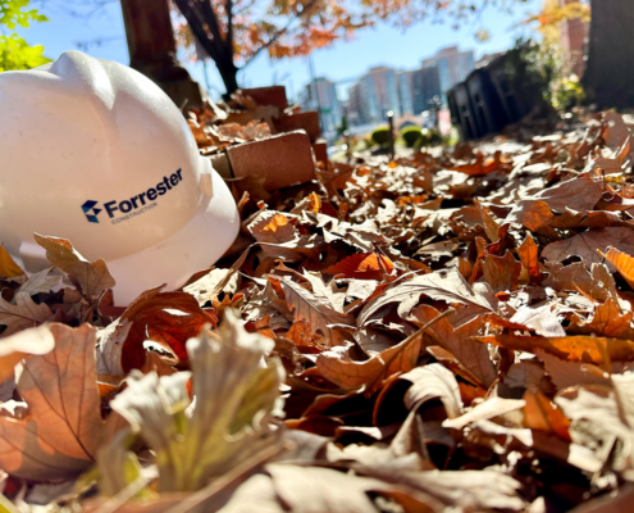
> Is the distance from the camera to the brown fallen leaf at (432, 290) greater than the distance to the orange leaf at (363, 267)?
no
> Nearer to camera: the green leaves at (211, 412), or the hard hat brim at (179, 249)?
The green leaves is closest.
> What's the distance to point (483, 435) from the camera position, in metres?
It's 0.421 metres away.
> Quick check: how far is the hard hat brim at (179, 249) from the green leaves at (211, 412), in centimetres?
I get 40.4 centimetres.
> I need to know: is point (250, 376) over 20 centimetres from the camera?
yes
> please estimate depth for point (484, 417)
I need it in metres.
I'd say 0.425 metres.
